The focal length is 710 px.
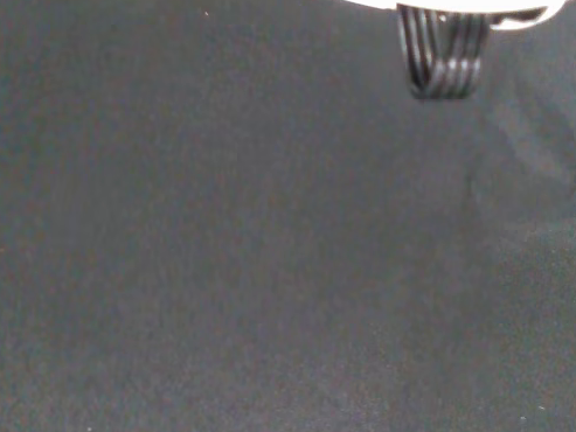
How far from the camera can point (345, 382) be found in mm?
245

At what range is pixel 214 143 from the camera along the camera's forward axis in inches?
10.03

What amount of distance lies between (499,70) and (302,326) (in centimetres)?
11.5

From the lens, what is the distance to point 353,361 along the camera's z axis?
0.246 metres

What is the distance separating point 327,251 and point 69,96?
4.24 inches

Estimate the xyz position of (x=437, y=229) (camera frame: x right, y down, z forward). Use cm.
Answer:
(5.3, 0.5, 25.2)

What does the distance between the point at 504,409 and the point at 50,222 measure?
0.556ft

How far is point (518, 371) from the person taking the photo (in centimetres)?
24.6

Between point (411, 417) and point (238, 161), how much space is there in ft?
0.351

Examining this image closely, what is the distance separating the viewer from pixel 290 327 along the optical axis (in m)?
0.247

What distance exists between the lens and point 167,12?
260 millimetres

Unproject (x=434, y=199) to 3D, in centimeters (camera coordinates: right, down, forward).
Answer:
(5.1, -0.6, 25.3)

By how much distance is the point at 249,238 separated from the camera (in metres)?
0.251

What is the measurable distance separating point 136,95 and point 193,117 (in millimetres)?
22

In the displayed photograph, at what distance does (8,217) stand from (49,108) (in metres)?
0.042

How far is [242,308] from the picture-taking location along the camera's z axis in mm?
248

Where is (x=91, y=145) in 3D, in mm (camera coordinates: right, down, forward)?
(-70, -25, 254)

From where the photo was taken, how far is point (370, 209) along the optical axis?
25.2cm
